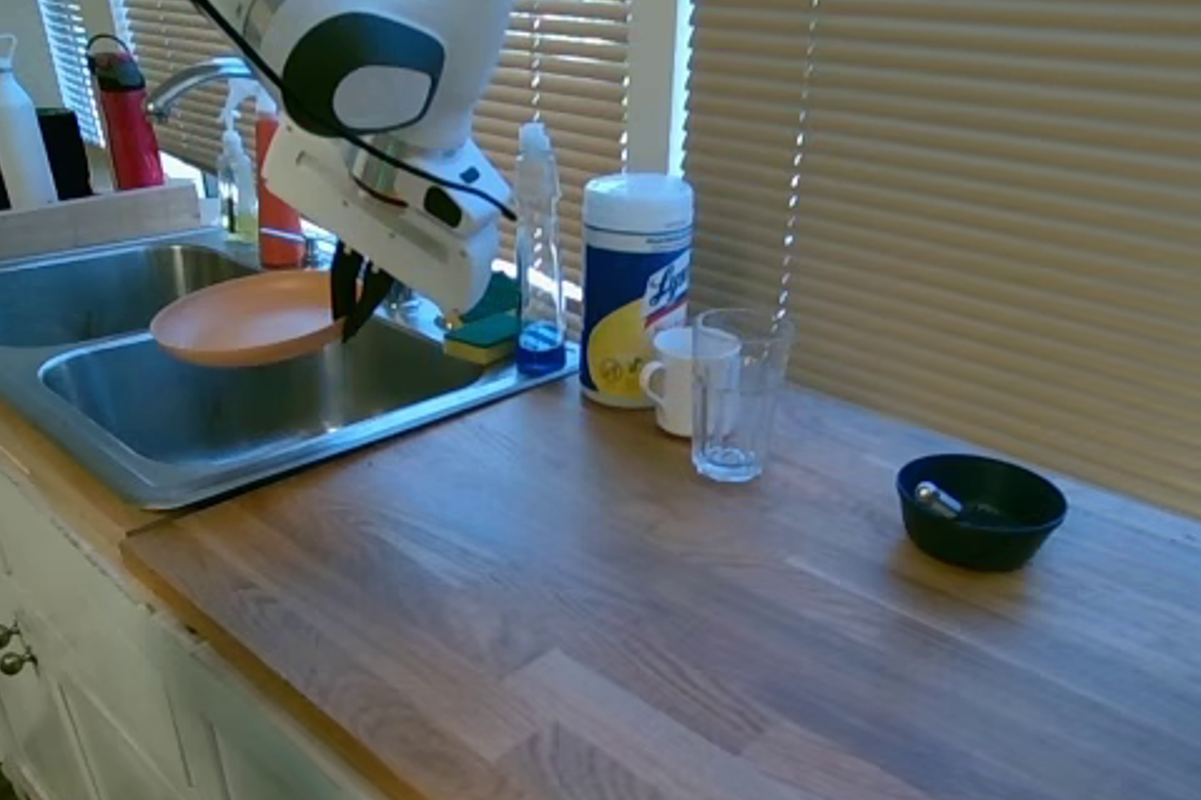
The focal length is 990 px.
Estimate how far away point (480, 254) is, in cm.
72.5
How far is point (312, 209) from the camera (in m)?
0.773
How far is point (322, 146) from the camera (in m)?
0.735
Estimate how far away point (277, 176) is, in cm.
76.9
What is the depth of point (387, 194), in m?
0.722
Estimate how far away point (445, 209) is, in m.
0.704
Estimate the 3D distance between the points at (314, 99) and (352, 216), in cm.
17.5
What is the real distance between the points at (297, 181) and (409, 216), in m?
0.099
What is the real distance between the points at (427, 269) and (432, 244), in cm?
2.0
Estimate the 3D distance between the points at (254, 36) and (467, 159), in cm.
17.4
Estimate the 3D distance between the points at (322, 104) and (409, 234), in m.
0.163
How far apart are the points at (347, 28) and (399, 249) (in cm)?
20.7
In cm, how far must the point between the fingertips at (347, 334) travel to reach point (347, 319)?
2.6
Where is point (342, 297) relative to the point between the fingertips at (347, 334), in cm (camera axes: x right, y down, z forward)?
0.4, -2.3, -3.7
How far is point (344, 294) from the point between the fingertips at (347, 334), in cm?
4.7
